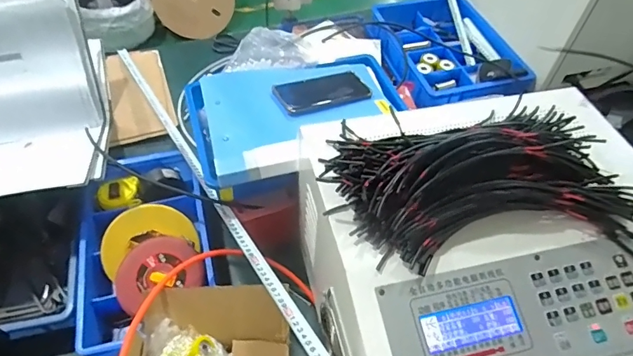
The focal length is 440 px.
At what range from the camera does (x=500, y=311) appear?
1.473 feet

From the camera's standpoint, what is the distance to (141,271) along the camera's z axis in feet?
2.172

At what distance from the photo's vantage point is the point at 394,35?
3.670 ft

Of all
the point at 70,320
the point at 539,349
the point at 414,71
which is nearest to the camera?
the point at 539,349

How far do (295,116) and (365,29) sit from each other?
58.8cm

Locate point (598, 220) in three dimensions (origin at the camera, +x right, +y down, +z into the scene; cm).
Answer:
(31.6, 4.7, 49.2)

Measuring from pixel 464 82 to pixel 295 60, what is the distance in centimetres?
45.7

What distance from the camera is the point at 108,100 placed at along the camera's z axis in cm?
101.5

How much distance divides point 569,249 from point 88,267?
676mm

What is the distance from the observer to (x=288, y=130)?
699 millimetres

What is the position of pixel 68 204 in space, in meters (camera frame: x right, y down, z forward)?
(-0.461, 0.049, 0.815)

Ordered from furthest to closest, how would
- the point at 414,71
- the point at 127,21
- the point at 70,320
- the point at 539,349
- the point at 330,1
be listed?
the point at 127,21 → the point at 330,1 → the point at 414,71 → the point at 70,320 → the point at 539,349

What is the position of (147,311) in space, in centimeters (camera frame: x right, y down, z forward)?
(-21.7, 17.1, 56.5)

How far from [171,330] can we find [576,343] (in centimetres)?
46.4

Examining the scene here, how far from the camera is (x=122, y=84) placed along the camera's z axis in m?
1.071

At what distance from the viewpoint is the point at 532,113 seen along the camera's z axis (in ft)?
1.868

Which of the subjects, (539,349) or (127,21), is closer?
(539,349)

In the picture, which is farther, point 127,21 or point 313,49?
point 127,21

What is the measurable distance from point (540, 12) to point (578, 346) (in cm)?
104.9

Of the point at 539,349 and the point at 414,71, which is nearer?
the point at 539,349

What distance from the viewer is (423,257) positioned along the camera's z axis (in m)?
0.446

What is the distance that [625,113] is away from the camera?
103.9 centimetres

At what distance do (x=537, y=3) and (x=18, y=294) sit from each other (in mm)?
1377
